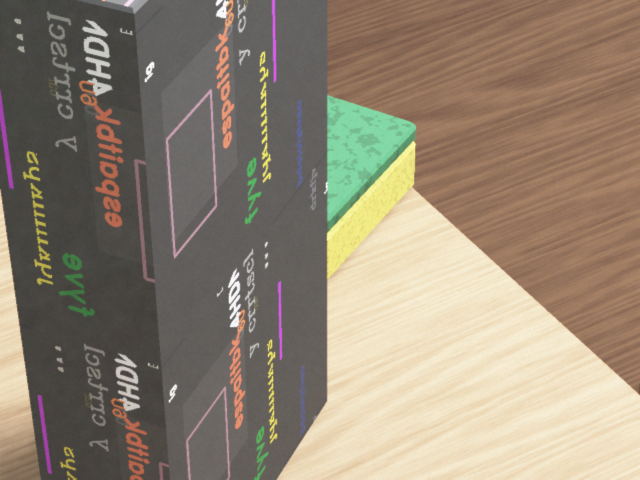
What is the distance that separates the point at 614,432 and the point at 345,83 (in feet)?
4.42

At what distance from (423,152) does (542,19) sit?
0.926 feet

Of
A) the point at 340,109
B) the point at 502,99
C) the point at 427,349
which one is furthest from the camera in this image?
the point at 502,99

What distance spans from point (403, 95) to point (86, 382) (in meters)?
1.43

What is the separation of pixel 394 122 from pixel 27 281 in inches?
8.37

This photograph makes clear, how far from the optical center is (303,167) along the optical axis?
17.90 inches

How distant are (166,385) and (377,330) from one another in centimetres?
15.0

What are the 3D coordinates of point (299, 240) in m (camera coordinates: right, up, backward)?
(-0.005, 0.000, -0.466)

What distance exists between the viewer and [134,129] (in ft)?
1.19

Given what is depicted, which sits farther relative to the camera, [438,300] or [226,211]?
[438,300]

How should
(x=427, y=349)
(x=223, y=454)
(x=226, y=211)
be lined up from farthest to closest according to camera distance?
(x=427, y=349), (x=223, y=454), (x=226, y=211)

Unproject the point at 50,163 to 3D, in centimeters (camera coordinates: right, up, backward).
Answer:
(-5.7, 1.6, -38.0)

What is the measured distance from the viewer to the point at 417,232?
587mm

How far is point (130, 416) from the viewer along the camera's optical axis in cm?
41.7

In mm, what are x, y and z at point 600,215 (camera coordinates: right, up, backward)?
(259, 23, -1669)

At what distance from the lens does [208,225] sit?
407 millimetres

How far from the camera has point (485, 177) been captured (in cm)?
171.6

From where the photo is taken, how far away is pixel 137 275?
1.275ft

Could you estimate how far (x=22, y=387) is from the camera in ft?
1.74

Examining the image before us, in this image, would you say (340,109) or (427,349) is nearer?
(427,349)

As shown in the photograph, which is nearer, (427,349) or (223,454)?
(223,454)

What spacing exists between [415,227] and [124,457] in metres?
0.19

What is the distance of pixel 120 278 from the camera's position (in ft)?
1.28
